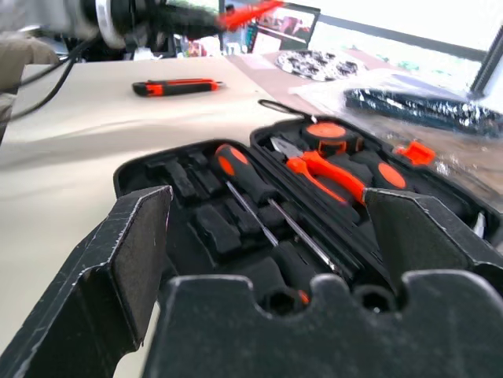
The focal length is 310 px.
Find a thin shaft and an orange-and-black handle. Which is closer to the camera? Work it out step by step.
Thin shaft: at (299, 231), depth ≈ 25.0 cm
Orange-and-black handle: at (238, 168), depth ≈ 30.1 cm
Compare the depths: 25.0 < 30.1
Closer to the camera: thin shaft
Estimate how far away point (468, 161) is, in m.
0.34
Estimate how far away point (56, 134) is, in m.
0.39
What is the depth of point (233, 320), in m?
0.05
